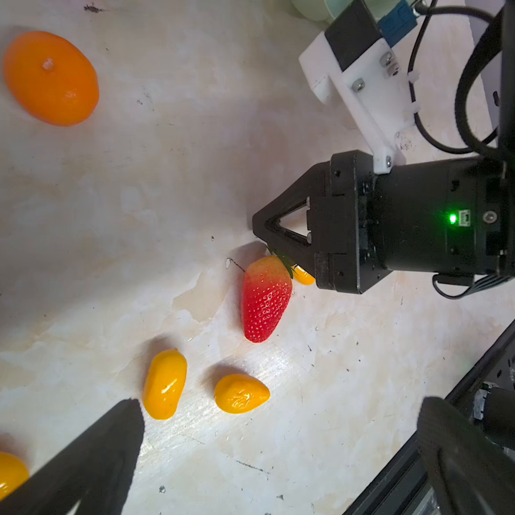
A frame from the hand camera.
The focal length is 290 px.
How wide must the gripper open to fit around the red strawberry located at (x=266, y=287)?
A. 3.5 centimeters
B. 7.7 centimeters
A
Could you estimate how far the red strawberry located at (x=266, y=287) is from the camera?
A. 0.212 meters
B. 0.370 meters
A
